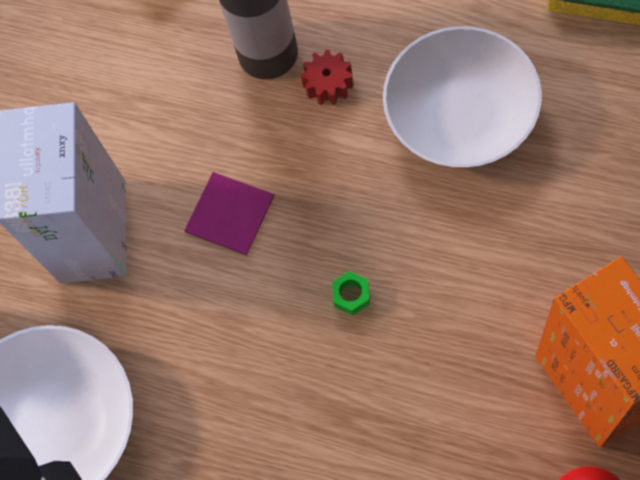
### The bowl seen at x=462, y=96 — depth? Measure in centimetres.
It's about 108.2 cm away.

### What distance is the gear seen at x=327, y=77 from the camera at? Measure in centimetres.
The camera is 108.3 cm from the gear seen at x=327, y=77.

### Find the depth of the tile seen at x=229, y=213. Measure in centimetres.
Roughly 106.3 cm from the viewpoint.

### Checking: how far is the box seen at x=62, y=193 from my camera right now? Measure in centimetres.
I'd estimate 90.8 cm.

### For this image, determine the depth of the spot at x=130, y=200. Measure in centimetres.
Roughly 108.1 cm.

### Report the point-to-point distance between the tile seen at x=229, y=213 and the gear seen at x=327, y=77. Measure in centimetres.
~16.0 cm

